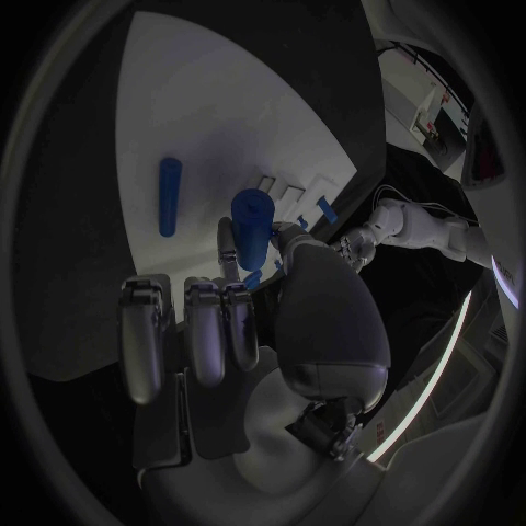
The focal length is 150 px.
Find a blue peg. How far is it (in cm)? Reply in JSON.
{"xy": [169, 195], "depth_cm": 7.9}
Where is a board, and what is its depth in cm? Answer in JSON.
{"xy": [231, 99], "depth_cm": 6.8}
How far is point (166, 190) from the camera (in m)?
0.076
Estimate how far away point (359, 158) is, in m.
0.224
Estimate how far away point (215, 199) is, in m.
0.122
